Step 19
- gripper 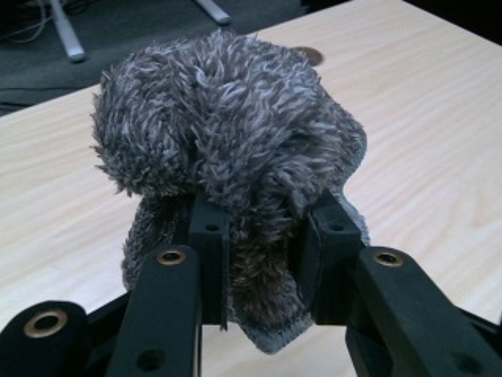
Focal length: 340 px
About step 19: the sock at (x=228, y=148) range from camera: 9 centimeters
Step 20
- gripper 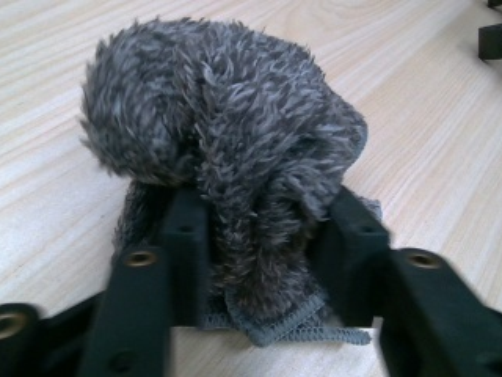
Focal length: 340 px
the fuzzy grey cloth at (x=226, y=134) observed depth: 8 centimeters
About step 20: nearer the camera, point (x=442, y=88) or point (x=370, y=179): Point (x=370, y=179)
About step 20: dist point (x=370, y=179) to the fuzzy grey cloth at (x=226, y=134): 12 centimeters
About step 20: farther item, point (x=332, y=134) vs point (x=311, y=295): Point (x=311, y=295)
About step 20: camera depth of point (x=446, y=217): 18 centimeters
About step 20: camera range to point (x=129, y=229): 10 centimeters
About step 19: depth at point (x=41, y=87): 140 centimeters
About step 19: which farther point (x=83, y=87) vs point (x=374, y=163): Point (x=83, y=87)
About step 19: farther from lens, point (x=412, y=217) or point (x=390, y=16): Point (x=390, y=16)
